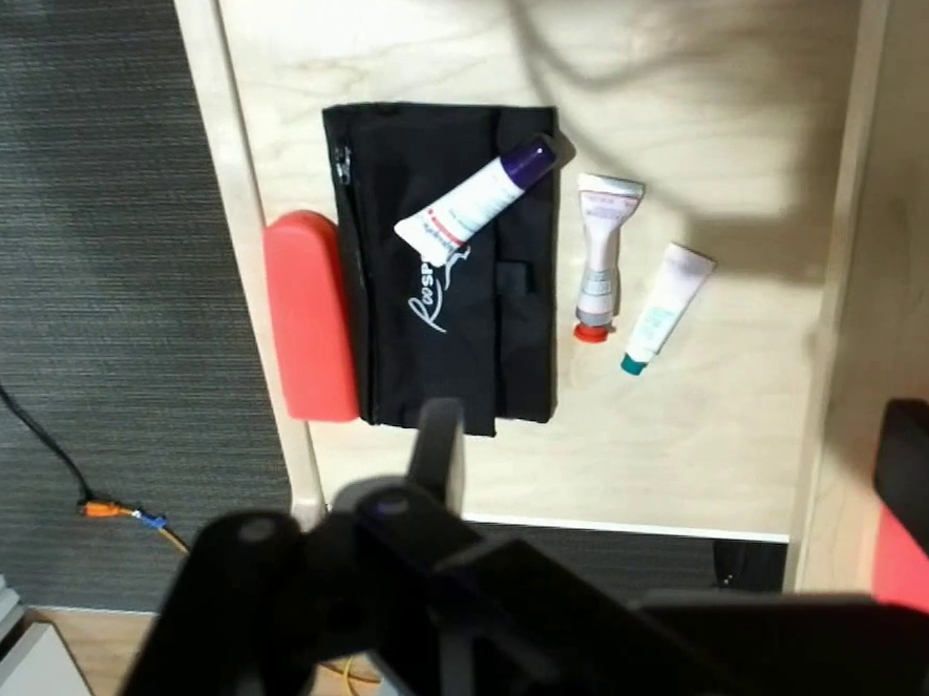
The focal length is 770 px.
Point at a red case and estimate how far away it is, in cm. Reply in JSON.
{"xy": [312, 321], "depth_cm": 38.9}
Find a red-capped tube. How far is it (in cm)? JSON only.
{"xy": [604, 254], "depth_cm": 35.6}
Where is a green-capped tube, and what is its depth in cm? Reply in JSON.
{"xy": [669, 304], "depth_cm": 37.2}
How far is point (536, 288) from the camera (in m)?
0.376
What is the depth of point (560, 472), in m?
0.441
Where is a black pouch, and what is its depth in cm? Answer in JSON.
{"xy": [443, 364], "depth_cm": 39.2}
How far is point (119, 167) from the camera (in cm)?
114.4
